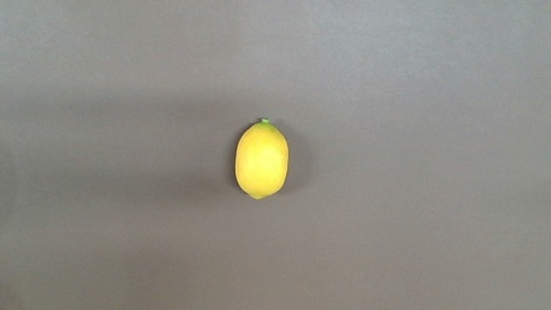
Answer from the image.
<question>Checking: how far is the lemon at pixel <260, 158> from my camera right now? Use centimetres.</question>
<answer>Around 47.6 cm.</answer>
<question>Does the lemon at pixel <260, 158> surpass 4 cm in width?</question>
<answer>Yes.</answer>
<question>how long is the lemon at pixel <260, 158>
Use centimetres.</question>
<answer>Around 9.0 cm.</answer>
